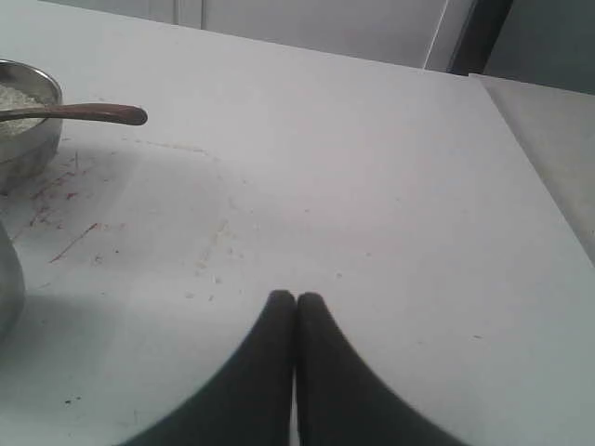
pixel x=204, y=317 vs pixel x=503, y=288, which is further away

pixel x=503, y=288

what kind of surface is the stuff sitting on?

It's on a plain white surface with some reddish-brown smears and specks.

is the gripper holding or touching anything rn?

No, the dark gripper tips at the bottom aren't holding anything.

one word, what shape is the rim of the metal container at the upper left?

Round

